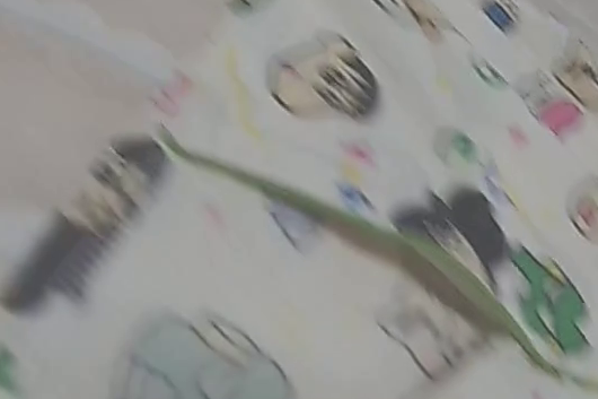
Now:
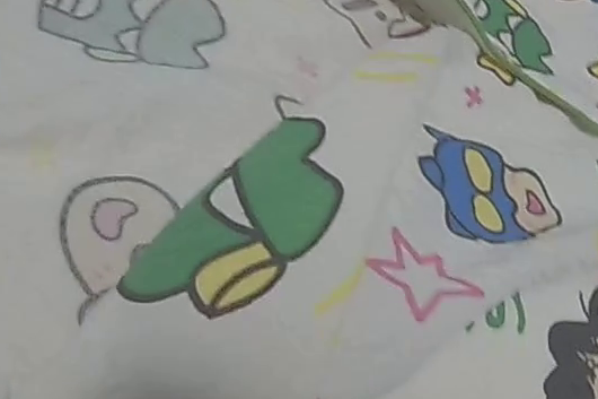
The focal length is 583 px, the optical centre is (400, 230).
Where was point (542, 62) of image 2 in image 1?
[579, 334]
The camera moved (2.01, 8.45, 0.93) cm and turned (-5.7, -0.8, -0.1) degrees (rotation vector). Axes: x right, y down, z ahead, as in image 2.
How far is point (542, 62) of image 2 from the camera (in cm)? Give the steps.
Same point in image 1: (579, 334)
Lens distortion: small
Without the rotation = (579, 334) rotated by (5.7, 0.8, 0.1) degrees = (585, 276)
Parallax in y = 276 − 62 = 214 px
Pixels from centre = 276 − 230 = 46 px
Depth = (focal length × move down − pixels from centre × move ahead) / parallax = (583 × 8.45 − 46 × 0.93) / 214 = (4926.35 − 42.78) / 214 = 4883.57 / 214 = 22.8 cm
